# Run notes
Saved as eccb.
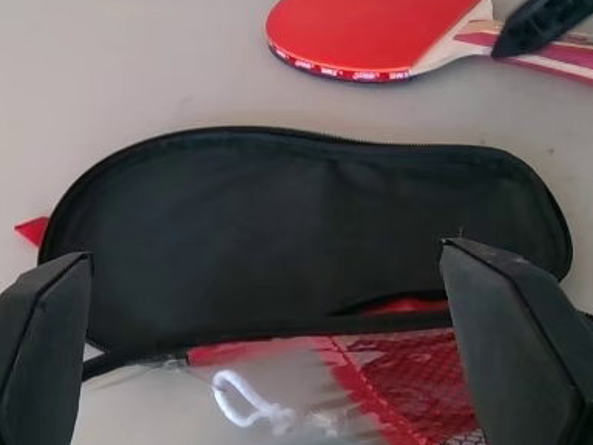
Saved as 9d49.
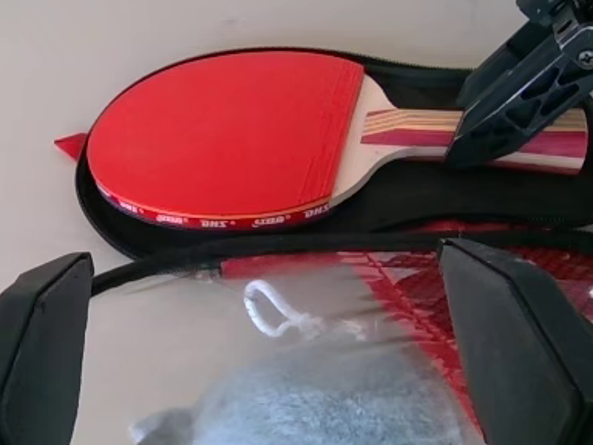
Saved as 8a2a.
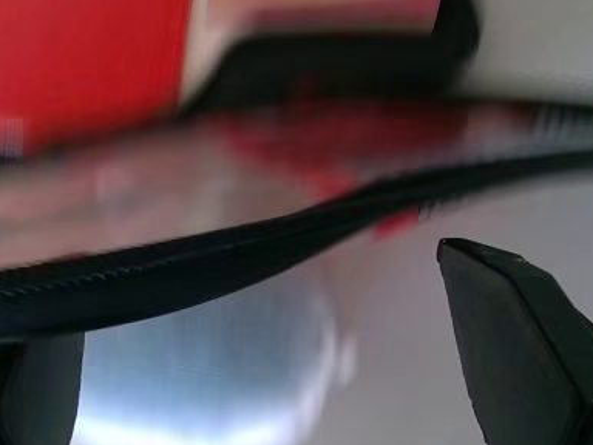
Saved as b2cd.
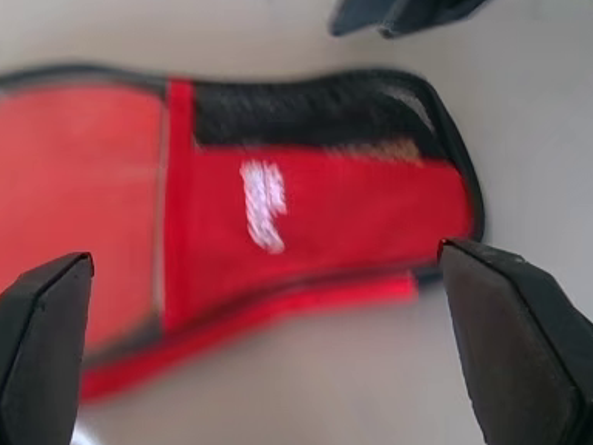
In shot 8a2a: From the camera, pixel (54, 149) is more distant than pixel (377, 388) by 3.9 cm.
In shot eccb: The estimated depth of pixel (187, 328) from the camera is 28.9 cm.
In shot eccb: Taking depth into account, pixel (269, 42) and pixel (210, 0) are 10.1 cm apart.
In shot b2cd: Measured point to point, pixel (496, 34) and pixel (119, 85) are 21.4 cm apart.
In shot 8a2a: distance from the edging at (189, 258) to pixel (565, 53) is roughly 26.2 cm
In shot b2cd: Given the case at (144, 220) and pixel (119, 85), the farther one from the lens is pixel (119, 85).
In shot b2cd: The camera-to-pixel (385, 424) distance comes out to 22.4 cm.
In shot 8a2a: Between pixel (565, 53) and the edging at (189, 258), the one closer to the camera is the edging at (189, 258).
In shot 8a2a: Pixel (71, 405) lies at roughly 10.4 cm from the camera.
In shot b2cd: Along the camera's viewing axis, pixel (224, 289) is 24.3 cm out.
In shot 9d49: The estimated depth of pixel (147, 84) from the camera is 36.2 cm.
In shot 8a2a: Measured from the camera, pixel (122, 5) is 29.5 cm away.
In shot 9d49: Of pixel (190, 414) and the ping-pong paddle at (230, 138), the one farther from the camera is the ping-pong paddle at (230, 138).
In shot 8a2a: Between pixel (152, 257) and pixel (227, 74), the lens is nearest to pixel (152, 257).
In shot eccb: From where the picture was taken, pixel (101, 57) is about 48.3 cm away.
